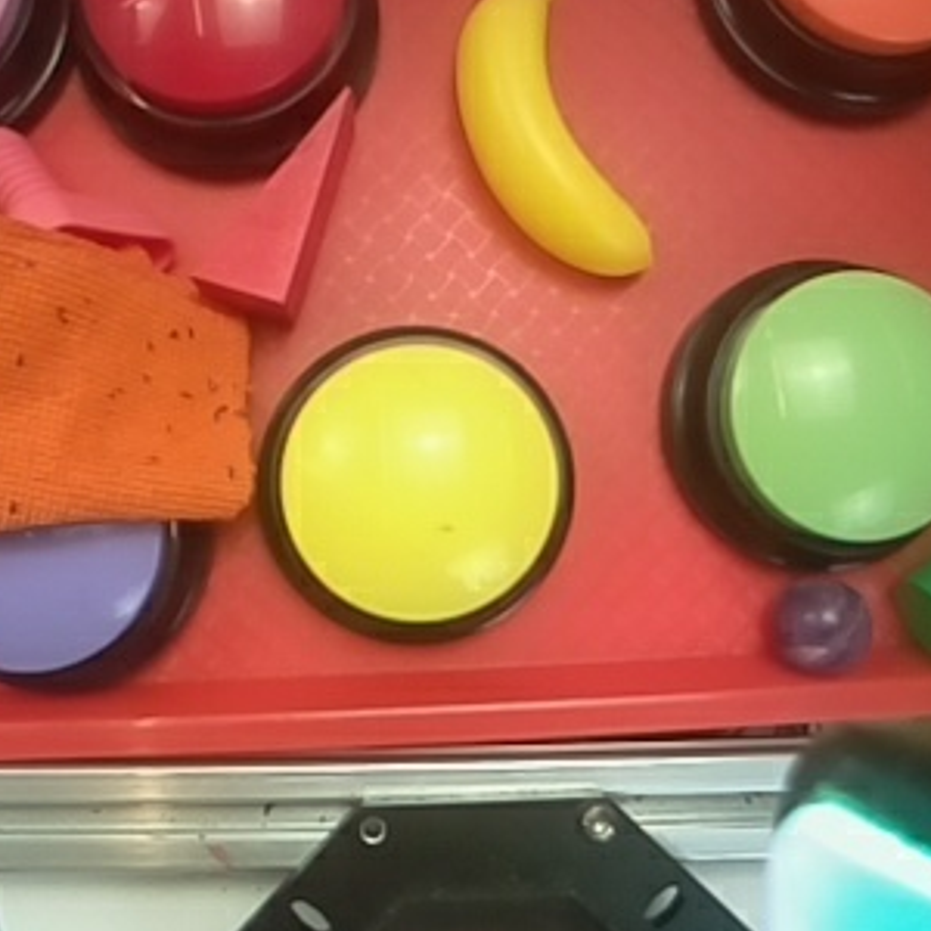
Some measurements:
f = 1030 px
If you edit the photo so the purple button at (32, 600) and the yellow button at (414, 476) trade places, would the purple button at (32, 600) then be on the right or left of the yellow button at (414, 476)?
Right
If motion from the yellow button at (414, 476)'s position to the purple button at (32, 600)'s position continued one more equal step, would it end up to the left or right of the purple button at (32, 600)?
Left
